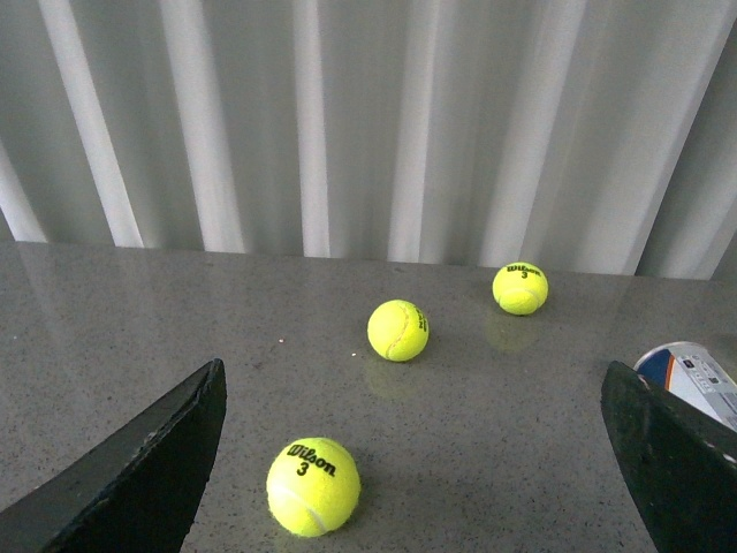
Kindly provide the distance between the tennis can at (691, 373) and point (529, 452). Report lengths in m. 0.152 m.
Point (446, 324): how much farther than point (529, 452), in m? 0.170 m.
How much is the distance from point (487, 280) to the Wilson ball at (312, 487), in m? 0.459 m.
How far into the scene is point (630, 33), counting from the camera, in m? 0.548 m.
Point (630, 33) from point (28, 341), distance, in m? 0.792 m.
